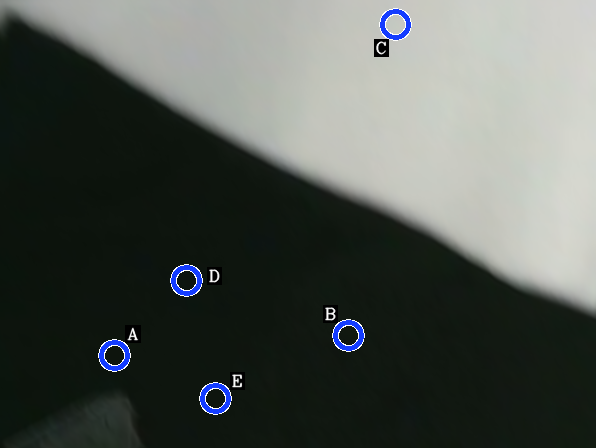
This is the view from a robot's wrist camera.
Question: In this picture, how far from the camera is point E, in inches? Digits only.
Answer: 11.9

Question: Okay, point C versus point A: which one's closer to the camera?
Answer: point A

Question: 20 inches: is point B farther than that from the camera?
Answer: No

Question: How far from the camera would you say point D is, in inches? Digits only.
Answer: 11.8

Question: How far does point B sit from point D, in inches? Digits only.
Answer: 2.7

